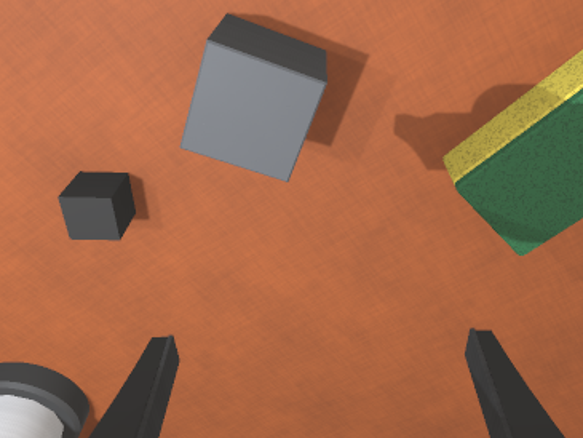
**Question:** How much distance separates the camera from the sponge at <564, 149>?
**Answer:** Roughly 9.1 inches

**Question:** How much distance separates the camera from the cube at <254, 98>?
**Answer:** Roughly 8.3 inches

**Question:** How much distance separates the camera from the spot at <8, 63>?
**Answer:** Roughly 10.3 inches

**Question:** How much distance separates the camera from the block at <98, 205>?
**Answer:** Roughly 10.8 inches

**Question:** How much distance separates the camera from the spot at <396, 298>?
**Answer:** Roughly 13.4 inches

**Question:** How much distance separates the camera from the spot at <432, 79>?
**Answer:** Roughly 9.9 inches

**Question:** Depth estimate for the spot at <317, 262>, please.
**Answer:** Roughly 12.8 inches

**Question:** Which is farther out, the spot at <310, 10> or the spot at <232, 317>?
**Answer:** The spot at <232, 317>

